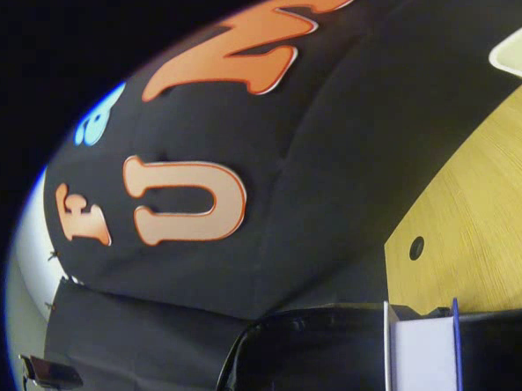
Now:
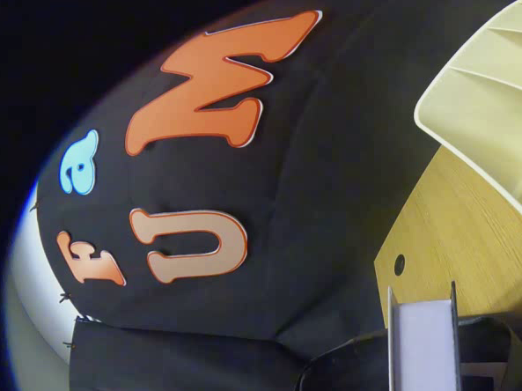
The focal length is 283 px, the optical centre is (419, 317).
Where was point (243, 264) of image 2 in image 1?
[238, 230]
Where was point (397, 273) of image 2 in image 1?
[413, 257]
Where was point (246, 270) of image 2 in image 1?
[241, 238]
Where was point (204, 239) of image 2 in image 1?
[198, 197]
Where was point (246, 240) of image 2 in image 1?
[244, 202]
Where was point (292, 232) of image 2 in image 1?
[299, 198]
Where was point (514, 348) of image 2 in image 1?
out of view
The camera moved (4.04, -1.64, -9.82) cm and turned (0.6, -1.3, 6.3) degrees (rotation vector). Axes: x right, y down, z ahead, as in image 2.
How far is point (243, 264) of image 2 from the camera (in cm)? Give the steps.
Match in image 1: (238, 230)
Lens distortion: too large to triangulate
Depth: about 65.1 cm
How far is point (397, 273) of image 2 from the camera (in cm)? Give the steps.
Match in image 1: (413, 257)
Lens distortion: too large to triangulate
Depth: about 70.9 cm
